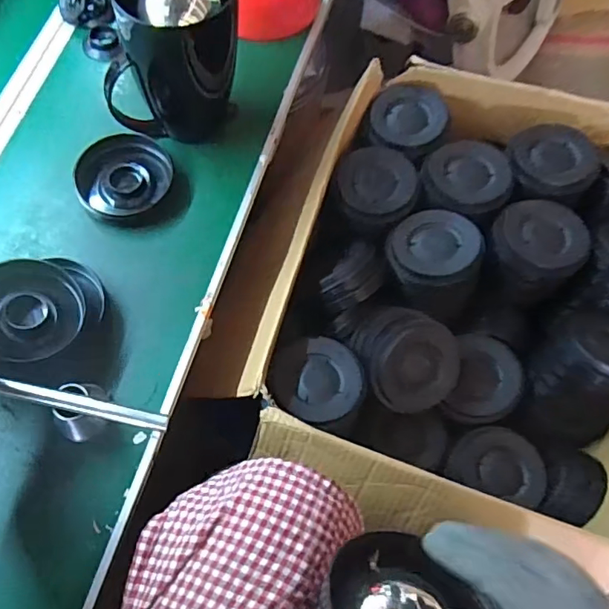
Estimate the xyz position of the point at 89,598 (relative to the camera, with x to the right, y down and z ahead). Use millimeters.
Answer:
(-208, 285, 440)

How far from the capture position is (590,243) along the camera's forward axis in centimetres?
75.4

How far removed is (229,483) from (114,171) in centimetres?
41.0

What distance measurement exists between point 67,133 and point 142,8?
20.9 cm

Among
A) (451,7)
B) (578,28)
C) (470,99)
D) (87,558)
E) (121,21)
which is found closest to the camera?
(87,558)

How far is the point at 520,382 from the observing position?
73.8 cm

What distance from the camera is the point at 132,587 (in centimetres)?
39.9

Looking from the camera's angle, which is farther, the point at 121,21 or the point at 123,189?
the point at 123,189

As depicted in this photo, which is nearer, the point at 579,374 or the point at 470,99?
the point at 579,374

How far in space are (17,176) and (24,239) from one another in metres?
0.098

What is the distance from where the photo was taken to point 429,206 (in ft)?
2.535

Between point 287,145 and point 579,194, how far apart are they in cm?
64.6

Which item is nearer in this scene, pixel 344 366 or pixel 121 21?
pixel 121 21

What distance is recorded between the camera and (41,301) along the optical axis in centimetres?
51.7

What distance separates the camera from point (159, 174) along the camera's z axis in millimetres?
646

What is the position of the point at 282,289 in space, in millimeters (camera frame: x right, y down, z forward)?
(-33, -16, 654)

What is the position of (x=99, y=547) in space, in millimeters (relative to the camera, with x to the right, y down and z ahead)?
(-204, 243, 462)

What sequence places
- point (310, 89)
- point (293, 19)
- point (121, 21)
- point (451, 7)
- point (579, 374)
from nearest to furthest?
point (121, 21) < point (579, 374) < point (293, 19) < point (451, 7) < point (310, 89)

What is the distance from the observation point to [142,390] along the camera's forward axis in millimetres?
533

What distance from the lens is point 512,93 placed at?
876mm

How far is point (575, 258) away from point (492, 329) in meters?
0.140

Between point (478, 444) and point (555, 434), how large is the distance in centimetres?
9.8

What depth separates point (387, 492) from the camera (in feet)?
1.898
